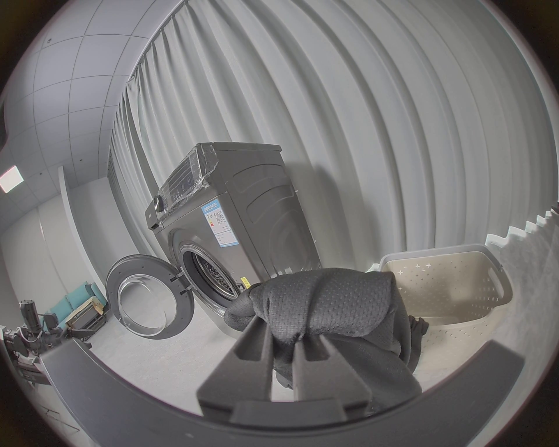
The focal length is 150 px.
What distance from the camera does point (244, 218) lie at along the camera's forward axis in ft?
1.159

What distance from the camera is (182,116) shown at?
917 mm

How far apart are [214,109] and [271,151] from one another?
71.2 centimetres

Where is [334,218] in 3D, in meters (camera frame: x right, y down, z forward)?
(0.306, -0.028, 0.814)

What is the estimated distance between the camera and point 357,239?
77.8cm

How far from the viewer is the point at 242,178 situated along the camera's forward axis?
0.374 metres

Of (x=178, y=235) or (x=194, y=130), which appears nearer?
(x=178, y=235)

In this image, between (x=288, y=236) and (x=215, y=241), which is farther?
(x=288, y=236)

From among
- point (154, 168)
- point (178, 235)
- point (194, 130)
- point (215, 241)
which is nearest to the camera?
point (215, 241)

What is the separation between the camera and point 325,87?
588mm

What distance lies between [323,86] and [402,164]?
0.556 meters

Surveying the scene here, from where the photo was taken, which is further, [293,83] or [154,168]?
[154,168]

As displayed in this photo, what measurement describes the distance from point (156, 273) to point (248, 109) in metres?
1.004

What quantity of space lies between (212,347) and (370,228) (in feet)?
3.899

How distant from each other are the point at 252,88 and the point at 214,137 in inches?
15.67

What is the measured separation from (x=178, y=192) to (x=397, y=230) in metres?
0.943

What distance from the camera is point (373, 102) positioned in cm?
50.5

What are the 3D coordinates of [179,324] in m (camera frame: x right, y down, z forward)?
(-0.504, 0.508, 0.581)

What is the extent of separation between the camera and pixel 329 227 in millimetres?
861

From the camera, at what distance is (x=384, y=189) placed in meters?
0.629

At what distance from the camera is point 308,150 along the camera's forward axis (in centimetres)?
75.0

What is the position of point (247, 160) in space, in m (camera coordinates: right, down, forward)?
(-0.092, -0.176, 0.403)

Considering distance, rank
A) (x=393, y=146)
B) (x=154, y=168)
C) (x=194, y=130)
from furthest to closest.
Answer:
(x=154, y=168)
(x=194, y=130)
(x=393, y=146)
